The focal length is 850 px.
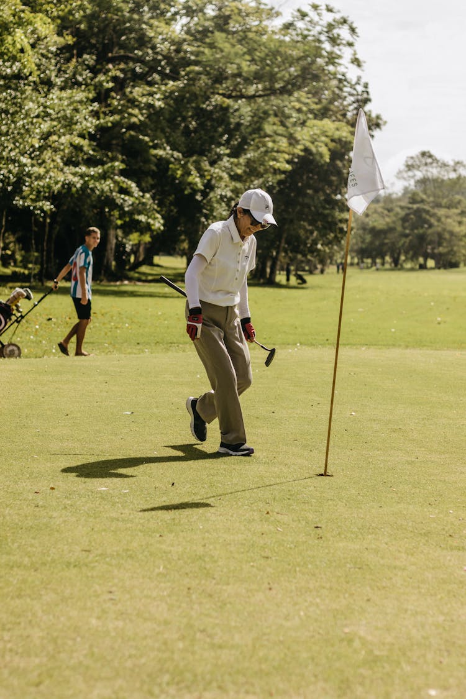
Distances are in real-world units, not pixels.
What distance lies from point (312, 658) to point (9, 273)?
1852 inches

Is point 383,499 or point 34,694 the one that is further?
point 383,499

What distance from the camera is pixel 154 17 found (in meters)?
40.2

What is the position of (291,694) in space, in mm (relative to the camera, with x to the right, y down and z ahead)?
(216, 1271, 3141)

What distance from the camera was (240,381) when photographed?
314 inches

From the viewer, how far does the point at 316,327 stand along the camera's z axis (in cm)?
2698

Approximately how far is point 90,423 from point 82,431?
44 centimetres

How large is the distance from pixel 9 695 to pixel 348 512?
3.06 metres

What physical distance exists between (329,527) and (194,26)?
38.7 m

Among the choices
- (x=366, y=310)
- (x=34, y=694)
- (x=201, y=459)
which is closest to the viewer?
(x=34, y=694)

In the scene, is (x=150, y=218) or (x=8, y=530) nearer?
(x=8, y=530)

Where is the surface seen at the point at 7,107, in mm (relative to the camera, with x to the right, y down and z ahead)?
(-8122, -8692, 30688)

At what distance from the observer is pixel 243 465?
7148 mm

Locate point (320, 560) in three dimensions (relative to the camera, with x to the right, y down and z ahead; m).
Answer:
(0.48, 1.15, 4.66)

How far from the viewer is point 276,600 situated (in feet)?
13.3

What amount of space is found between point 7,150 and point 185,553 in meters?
27.7

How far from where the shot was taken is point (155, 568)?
445 cm

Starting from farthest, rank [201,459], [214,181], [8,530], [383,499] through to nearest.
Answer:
[214,181], [201,459], [383,499], [8,530]

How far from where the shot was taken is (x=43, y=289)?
124 feet

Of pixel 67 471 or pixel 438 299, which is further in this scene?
pixel 438 299

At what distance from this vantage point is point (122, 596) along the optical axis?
4.05 meters

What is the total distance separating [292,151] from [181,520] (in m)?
42.5

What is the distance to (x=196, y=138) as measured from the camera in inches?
1652
